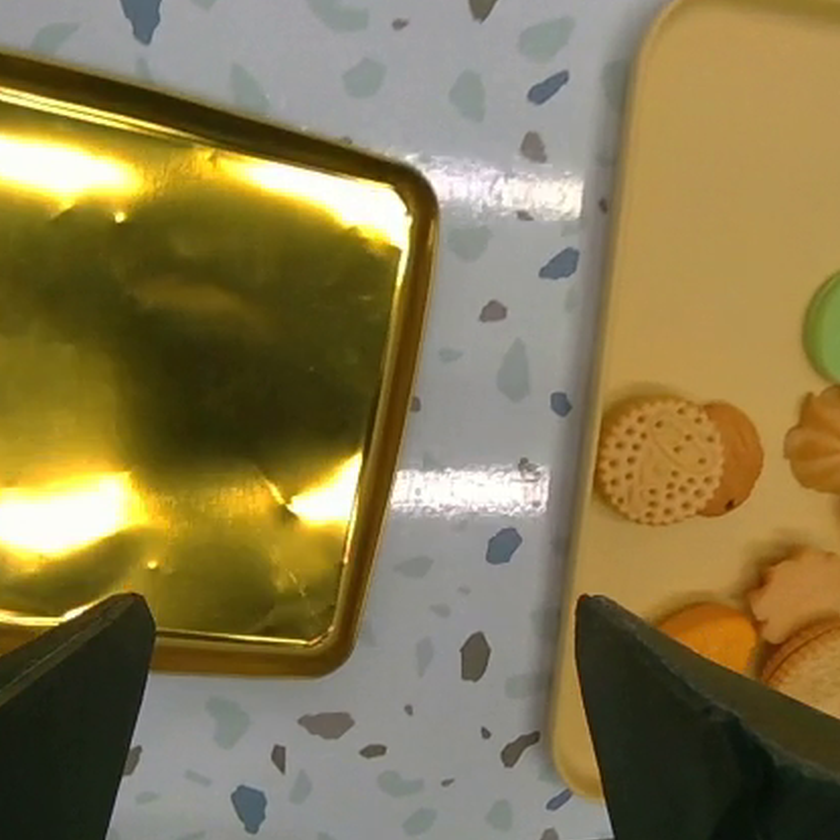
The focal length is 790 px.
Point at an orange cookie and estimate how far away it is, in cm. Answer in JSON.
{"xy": [743, 452], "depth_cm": 30.0}
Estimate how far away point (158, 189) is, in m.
0.24
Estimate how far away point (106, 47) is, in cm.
22.9
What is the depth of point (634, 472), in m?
0.28
